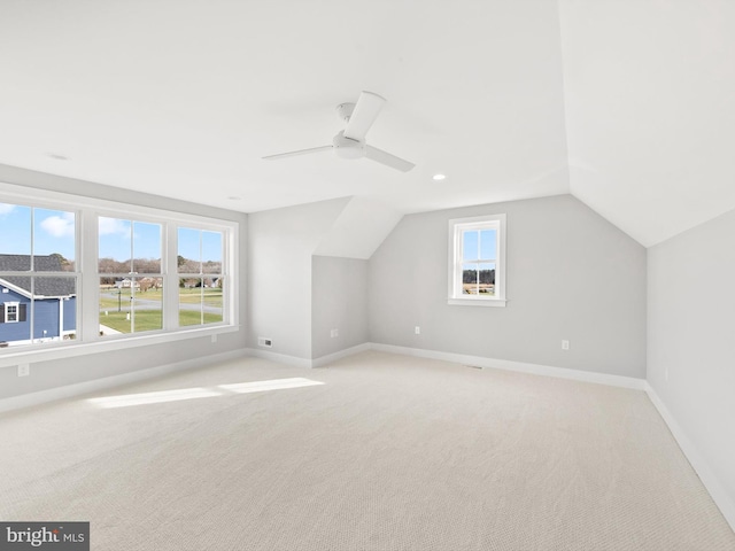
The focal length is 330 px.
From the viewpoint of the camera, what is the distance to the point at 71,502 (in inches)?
75.3

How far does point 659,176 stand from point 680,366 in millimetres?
1614

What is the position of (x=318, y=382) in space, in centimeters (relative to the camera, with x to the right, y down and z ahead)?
(-60, 132, 410)

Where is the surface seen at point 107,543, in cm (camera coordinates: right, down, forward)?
(-126, 130, 162)

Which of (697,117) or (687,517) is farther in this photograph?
(687,517)

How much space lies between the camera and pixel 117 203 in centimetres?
393

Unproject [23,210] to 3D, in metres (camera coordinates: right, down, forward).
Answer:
(-3.51, -0.66, 3.41)

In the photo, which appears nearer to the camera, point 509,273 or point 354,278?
point 509,273

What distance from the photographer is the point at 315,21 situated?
4.48ft

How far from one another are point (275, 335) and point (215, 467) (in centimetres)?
292

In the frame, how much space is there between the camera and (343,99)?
1969mm

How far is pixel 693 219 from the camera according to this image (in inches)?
89.7

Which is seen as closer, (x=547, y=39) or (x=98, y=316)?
(x=547, y=39)

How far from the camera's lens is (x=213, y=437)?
105 inches

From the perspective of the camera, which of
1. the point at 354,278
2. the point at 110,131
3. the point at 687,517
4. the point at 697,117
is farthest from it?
the point at 354,278

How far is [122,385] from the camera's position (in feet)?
12.9

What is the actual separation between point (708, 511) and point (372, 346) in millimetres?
4426

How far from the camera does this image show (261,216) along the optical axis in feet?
17.3

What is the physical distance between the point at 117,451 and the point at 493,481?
2.66 metres

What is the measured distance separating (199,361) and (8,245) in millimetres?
2398

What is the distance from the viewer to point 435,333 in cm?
524

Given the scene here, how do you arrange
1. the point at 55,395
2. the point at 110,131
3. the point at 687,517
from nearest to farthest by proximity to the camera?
the point at 687,517 → the point at 110,131 → the point at 55,395

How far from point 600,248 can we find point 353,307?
3524mm
